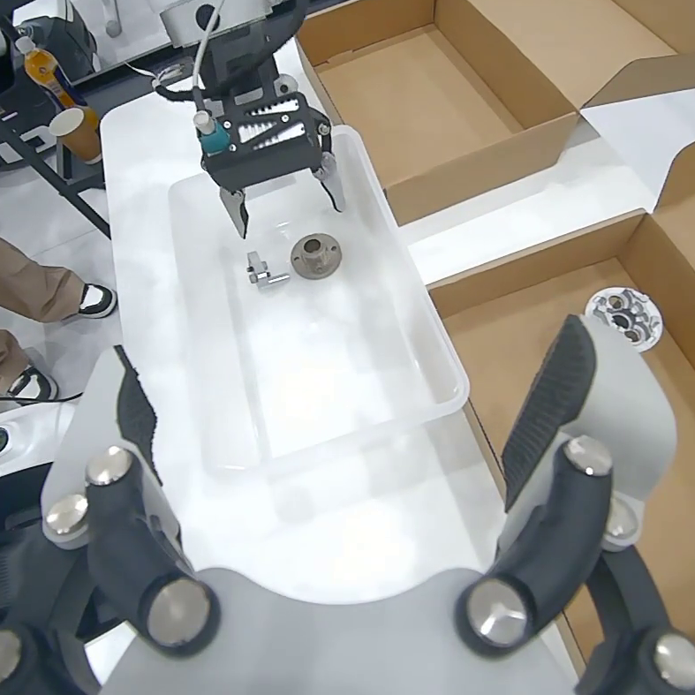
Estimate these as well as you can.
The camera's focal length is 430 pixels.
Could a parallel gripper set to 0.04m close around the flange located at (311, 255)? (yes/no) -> No.
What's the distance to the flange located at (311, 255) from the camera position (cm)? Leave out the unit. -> 46.0
